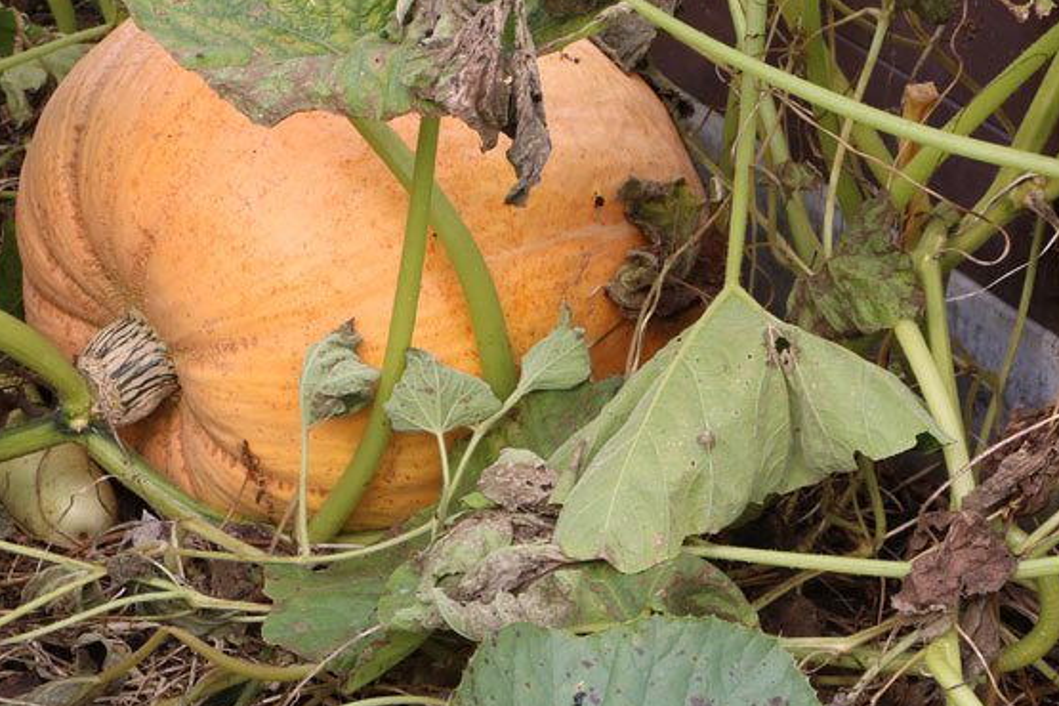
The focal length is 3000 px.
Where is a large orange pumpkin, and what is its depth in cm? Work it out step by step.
Pixel: (304, 252)
Opposite edges: (23, 275), (693, 184)
Apparent size = √((693 - 23)² + (275 - 184)²) = 676 px
Physical size ≈ 41.9 cm
Depth = focal length × physical size / apparent size = 3000 × 41.9 / 676 = 185.9 cm
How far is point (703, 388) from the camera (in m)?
1.635
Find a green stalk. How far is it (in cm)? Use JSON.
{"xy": [899, 123], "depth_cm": 154.8}
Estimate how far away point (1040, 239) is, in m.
1.806
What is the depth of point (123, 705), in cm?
177.8
